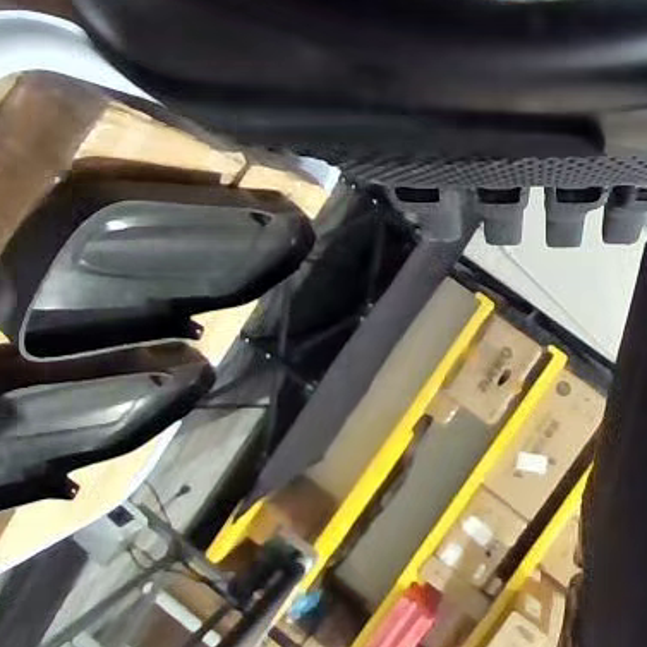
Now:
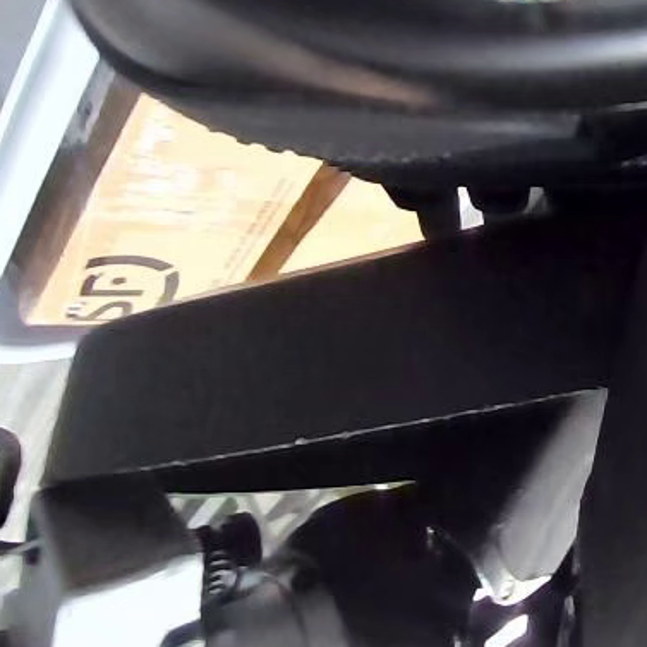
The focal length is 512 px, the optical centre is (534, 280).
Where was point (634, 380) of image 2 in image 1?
on the gripper
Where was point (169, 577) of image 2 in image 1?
out of view
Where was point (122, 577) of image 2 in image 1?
out of view
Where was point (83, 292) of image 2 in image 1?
out of view
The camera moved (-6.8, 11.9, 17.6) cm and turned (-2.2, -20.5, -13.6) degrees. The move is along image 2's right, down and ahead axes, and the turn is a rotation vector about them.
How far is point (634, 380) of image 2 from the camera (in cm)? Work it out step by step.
In image 1: it moves with the camera, so can't triangulate
Depth by eye ≈ 6.0 cm
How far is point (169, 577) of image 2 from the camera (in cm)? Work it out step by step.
In image 1: out of view, so can't triangulate
Depth by eye ≈ 11.1 cm
